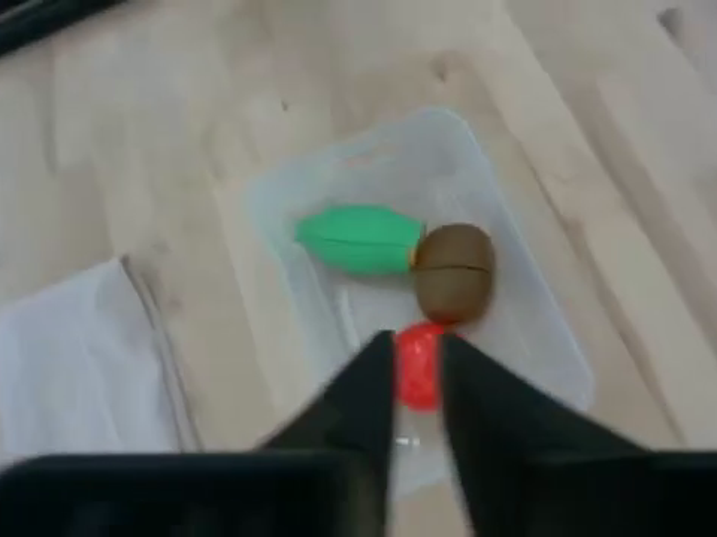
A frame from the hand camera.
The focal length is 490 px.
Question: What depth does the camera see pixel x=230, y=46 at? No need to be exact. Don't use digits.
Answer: forty-three centimetres

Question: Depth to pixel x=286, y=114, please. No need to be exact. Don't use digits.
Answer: forty centimetres

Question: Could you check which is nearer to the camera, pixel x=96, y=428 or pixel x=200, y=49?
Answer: pixel x=96, y=428

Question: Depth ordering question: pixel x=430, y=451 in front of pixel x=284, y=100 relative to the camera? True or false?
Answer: true

